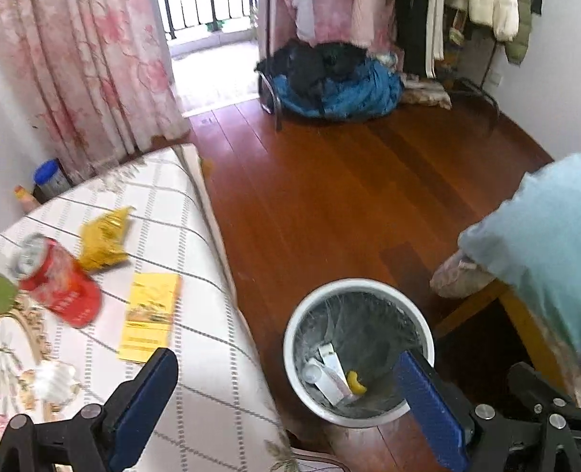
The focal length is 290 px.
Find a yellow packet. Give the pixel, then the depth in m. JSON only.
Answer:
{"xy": [150, 319], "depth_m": 0.262}

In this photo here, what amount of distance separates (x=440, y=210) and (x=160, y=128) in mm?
1210

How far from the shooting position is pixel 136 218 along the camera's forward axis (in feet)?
1.18

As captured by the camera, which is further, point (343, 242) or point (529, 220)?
point (343, 242)

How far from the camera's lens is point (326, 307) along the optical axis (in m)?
0.50

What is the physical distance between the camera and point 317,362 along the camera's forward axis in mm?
585

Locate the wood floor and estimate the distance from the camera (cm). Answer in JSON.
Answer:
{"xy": [344, 193], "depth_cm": 98.3}

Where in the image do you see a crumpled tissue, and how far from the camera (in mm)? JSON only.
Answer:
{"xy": [52, 380], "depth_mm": 197}

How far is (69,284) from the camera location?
0.739 feet

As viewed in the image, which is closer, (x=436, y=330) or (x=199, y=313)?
(x=199, y=313)

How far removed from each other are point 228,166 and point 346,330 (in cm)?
76.0

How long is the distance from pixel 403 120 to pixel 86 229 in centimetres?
140.5

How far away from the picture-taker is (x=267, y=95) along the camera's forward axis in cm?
128.7

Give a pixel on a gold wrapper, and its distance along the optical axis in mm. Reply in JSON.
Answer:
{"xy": [104, 240], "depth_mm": 286}

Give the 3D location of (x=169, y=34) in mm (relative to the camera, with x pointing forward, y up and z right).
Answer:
(2015, 1865, -1058)

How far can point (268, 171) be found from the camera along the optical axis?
1047 millimetres

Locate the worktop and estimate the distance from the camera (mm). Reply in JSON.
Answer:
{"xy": [207, 402], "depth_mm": 227}

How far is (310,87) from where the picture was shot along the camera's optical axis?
3.485 feet

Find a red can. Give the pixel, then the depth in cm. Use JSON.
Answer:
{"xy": [62, 285], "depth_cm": 21.6}

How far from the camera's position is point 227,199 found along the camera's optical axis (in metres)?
0.97

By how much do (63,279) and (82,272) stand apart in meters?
0.04

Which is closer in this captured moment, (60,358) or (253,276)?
(60,358)

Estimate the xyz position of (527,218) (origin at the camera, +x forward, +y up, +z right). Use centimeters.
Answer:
(29.6, 3.4, 31.6)
